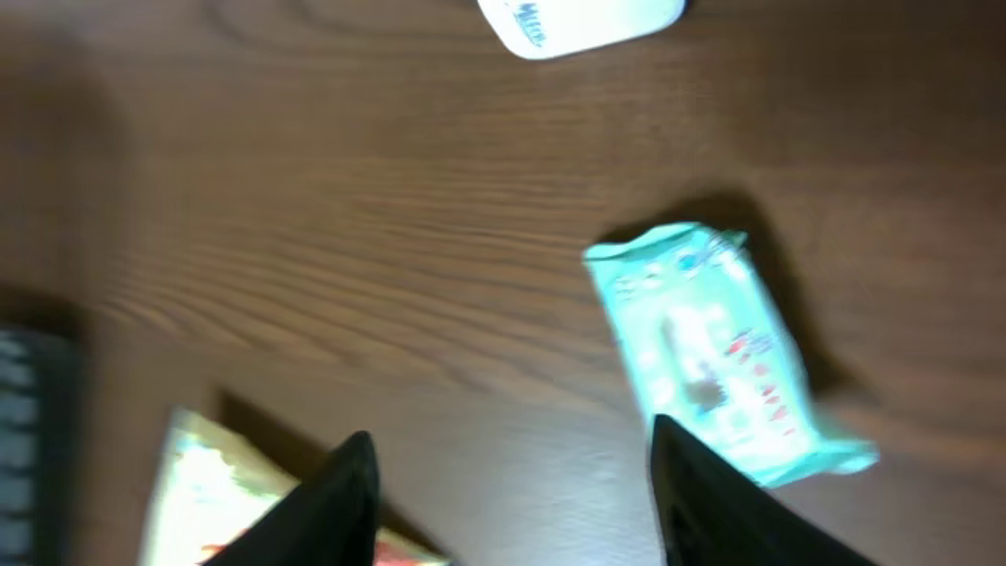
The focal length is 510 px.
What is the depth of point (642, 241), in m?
0.231
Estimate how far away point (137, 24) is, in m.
0.431
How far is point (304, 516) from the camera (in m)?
0.066
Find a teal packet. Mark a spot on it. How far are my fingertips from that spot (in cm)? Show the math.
Where the fingertips would meet: at (497, 468), depth ≈ 9.5 cm
Teal packet: at (711, 354), depth ≈ 20.8 cm
Ahead = object depth - fingertip depth = 20.8 - 9.5 = 11.3 cm
Right of the fingertips ≈ 8.7 cm
Down from the fingertips ≈ -0.5 cm
Straight-line distance = √(ahead² + right² + down²) = √(11.3² + 8.7² + (-0.5)²) = 14.3 cm
